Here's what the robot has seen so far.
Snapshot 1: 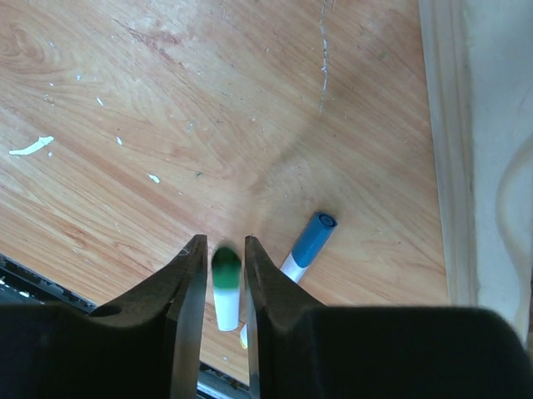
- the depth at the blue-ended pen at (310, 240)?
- Measured from the camera, the blue-ended pen at (310, 240) is 18.5 centimeters away.
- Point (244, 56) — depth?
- The distance between the lens and point (244, 56) is 14.6 centimeters.
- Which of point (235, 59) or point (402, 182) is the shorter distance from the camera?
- Of point (402, 182) and point (235, 59), the one nearer the lens is point (235, 59).
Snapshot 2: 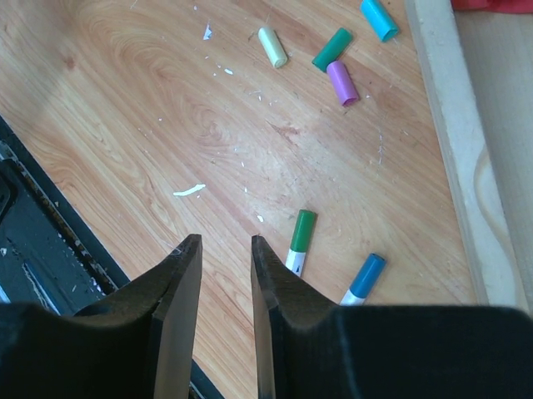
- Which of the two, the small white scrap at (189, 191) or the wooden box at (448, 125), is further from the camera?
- Of the small white scrap at (189, 191) and the wooden box at (448, 125), the one with the larger depth is the small white scrap.
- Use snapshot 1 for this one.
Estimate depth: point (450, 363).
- The z-distance from the camera to point (450, 363) is 3.2 centimeters.
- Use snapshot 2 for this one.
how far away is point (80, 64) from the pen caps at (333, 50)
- The estimated distance from point (80, 64) to the pen caps at (333, 50) is 26.8 centimeters.
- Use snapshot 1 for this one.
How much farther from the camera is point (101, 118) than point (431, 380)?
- Point (101, 118) is more remote from the camera than point (431, 380) by 14.0 centimeters.
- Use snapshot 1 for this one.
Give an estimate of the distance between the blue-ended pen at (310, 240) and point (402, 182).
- From the blue-ended pen at (310, 240) to point (402, 182) it is 5.2 centimeters.
